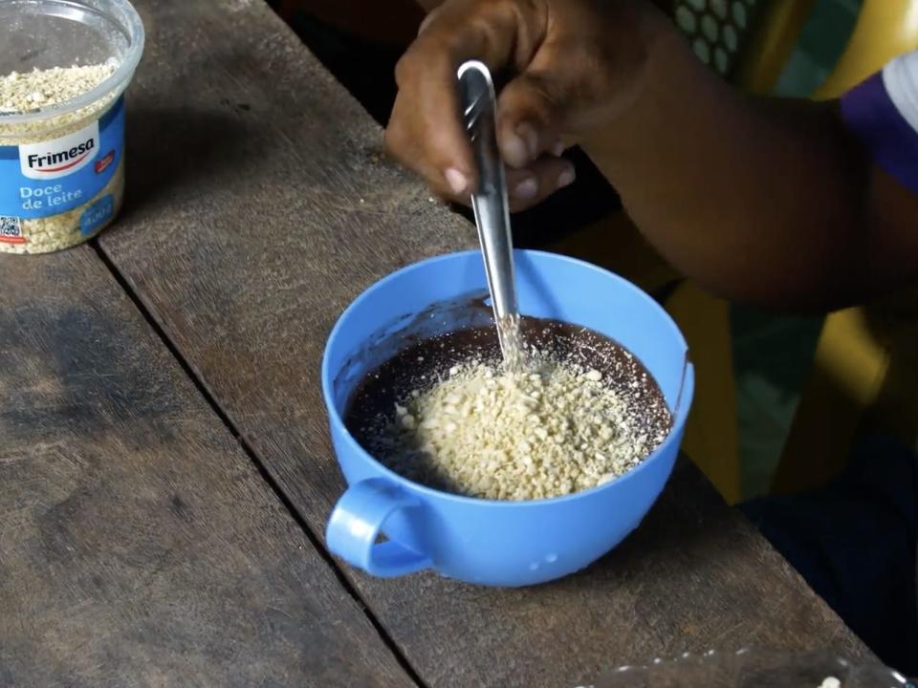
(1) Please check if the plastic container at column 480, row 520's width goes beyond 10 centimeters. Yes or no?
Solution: Yes.
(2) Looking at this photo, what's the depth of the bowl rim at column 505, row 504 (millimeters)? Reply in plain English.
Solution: The depth of the bowl rim at column 505, row 504 is 600 millimeters.
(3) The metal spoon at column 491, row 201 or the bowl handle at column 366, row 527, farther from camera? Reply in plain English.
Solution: Of the pair the metal spoon at column 491, row 201 and the bowl handle at column 366, row 527, the one farther out is the metal spoon.
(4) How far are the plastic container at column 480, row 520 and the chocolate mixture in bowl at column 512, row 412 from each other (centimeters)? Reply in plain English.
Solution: A straight line from the plastic container at column 480, row 520 to the chocolate mixture in bowl at column 512, row 412 would be 6.9 centimeters long.
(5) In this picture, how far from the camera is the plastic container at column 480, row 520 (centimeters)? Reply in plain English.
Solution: In this image, the depth of the plastic container at column 480, row 520 is roughly 60.7 centimeters.
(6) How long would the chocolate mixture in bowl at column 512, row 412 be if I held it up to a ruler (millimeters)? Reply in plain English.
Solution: The actual length of the chocolate mixture in bowl at column 512, row 412 is close to 120 millimeters.
